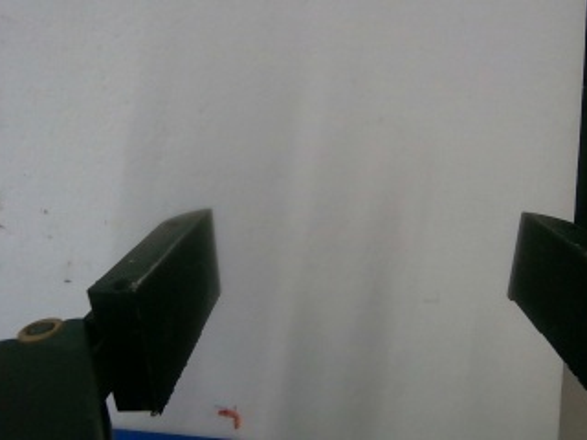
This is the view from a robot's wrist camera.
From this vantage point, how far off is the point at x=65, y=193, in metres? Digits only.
0.18
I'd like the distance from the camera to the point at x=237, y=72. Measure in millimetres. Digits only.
178
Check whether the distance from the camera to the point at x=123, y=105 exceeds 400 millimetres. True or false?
false
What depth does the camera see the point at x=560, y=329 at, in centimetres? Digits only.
8
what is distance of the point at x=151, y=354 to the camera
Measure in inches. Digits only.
3
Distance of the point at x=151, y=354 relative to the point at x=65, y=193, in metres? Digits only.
0.14
